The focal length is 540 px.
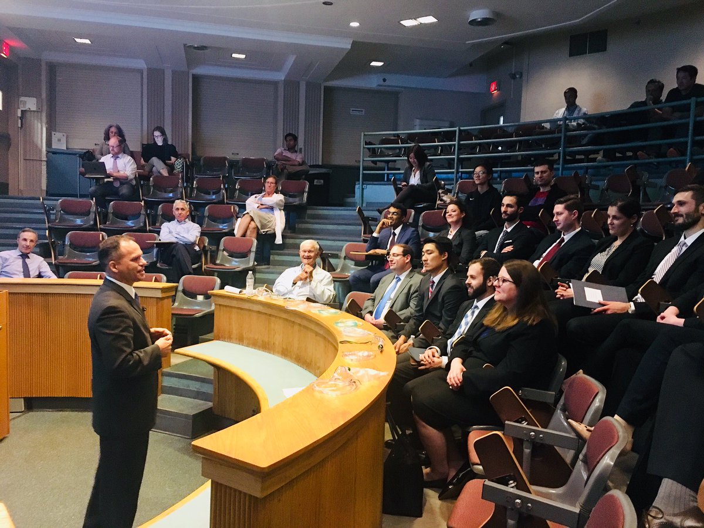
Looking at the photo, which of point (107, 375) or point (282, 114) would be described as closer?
point (107, 375)

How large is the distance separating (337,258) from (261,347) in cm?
318

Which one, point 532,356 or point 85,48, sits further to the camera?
point 85,48

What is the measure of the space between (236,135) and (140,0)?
13.3 feet

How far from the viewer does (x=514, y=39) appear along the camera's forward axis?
9305mm

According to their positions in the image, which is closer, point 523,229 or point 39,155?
point 523,229

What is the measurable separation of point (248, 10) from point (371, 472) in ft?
24.5

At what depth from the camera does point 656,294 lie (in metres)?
2.59

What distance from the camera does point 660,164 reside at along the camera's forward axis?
598cm

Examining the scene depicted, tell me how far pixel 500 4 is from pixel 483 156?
210cm

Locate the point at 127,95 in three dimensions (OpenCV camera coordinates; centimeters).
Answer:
(-446, -334, 1076)

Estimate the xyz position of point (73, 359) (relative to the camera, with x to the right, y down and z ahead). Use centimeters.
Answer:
(-210, 72, 411)

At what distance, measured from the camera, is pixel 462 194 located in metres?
7.29

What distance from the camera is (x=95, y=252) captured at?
257 inches

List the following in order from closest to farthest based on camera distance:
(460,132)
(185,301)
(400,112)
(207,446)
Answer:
1. (207,446)
2. (185,301)
3. (460,132)
4. (400,112)

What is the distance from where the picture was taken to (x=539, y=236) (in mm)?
4535

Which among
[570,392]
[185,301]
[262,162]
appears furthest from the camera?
[262,162]

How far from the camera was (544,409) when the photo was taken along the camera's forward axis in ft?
8.12

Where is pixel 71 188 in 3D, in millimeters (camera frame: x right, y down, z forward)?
(-5254, -1411, 10164)

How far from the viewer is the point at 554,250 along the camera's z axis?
3.97 meters

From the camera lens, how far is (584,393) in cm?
204

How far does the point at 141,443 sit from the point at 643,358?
2.14m

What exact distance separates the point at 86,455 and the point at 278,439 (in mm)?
2664
